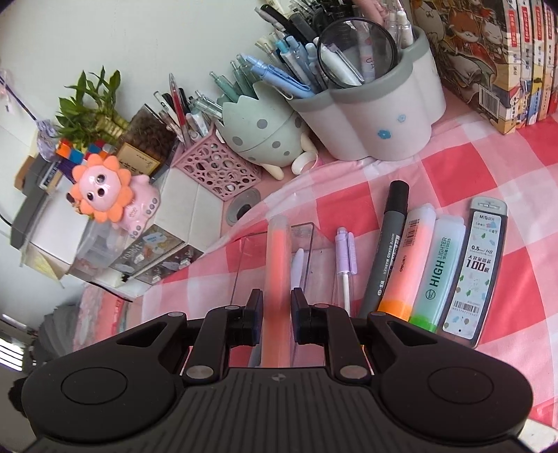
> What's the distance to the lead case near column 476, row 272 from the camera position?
13.5 centimeters.
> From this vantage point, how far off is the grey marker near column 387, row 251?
17.5 centimeters.
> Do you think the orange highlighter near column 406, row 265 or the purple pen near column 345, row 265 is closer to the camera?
The orange highlighter.
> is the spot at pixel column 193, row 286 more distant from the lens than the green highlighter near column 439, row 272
Yep.
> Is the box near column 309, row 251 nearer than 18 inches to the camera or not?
Yep.
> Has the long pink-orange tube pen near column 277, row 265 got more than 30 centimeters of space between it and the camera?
Nope.
